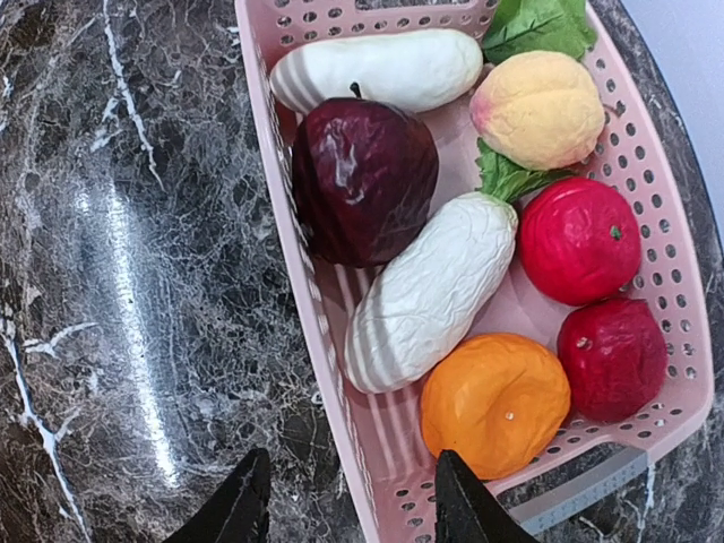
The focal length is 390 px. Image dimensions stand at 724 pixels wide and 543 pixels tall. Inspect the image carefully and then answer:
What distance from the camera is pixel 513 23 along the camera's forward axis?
199 mm

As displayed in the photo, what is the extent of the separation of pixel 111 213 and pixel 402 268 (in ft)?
0.62

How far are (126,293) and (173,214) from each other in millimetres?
58

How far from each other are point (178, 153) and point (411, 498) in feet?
0.81

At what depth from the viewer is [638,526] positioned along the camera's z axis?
22.0cm

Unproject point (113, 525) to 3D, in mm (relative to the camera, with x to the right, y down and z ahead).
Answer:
(-166, 176, 194)

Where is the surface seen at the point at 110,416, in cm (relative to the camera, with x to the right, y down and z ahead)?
(-15.5, 9.3, 20.4)

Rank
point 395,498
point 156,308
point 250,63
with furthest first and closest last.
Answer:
point 156,308
point 395,498
point 250,63

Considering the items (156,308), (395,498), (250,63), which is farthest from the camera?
(156,308)

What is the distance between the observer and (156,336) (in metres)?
0.21

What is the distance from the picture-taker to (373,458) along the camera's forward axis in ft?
0.69

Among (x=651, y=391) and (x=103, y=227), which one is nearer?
(x=651, y=391)

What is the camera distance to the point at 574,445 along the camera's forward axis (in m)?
0.18

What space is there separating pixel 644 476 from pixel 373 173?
1.049 ft

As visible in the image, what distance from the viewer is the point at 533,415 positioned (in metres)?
0.17

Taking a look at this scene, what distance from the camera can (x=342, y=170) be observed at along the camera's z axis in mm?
163

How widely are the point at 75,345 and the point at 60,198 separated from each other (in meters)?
0.10

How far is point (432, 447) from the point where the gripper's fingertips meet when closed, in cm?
9.8

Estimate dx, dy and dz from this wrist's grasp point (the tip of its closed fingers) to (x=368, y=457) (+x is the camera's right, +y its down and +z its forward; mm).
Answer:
(9, 57, 117)

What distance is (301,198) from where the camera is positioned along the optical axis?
0.577 feet

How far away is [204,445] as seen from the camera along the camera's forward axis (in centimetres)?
20.8

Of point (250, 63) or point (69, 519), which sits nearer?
point (250, 63)

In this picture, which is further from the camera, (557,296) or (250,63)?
(557,296)

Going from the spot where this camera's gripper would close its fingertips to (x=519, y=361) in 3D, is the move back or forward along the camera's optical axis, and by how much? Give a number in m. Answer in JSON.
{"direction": "forward", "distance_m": 0.076}

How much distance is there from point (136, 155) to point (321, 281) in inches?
5.98

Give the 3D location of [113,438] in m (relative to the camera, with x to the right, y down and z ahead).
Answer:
(-0.154, 0.107, 0.203)

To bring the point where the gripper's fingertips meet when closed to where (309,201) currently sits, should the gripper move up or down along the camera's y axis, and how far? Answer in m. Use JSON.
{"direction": "up", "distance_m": 0.084}
